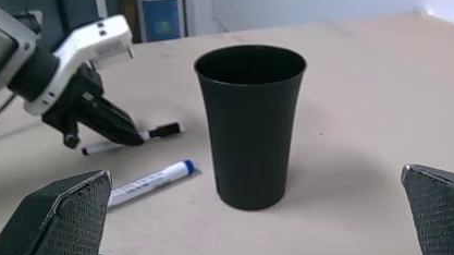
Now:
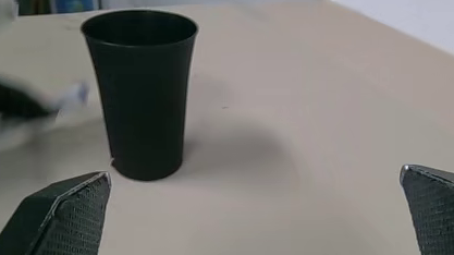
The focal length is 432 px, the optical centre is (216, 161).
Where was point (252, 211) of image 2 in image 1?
[358, 246]
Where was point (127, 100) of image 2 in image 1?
[235, 135]
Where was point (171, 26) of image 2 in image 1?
[279, 62]
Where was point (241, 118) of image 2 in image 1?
[340, 146]
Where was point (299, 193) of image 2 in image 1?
[408, 228]
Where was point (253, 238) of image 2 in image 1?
out of view
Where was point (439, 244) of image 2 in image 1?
on the gripper
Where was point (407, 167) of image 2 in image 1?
on the gripper
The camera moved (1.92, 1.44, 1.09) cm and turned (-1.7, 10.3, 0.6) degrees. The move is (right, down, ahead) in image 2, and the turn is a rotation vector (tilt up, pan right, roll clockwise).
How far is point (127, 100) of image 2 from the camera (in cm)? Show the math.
Match in image 1: (235, 135)
Lens distortion: small
With the camera's turn undone = (235, 135) rotated by (1.7, -10.3, -0.6) degrees = (157, 122)
Disparity in x = 157 - 127 = 30 px
Pixels from centre = 157 - 216 = -59 px
Depth = (focal length * move right - pixels from centre * move ahead) / disparity = (432 * 1.92 - (-59) * 1.09) / 30 = (829.44 - (-64.31)) / 30 = 893.75 / 30 = 29.8 cm
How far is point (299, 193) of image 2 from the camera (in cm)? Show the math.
Match in image 1: (408, 228)
Lens distortion: small
With the camera's turn undone = (408, 228) rotated by (1.7, -10.3, -0.6) degrees = (321, 210)
Disparity in x = 321 - 299 = 22 px
Pixels from centre = 321 - 216 = 105 px
Depth = (focal length * move right - pixels from centre * move ahead) / disparity = (432 * 1.92 - 105 * 1.09) / 22 = (829.44 - 114.45) / 22 = 714.99 / 22 = 32.5 cm
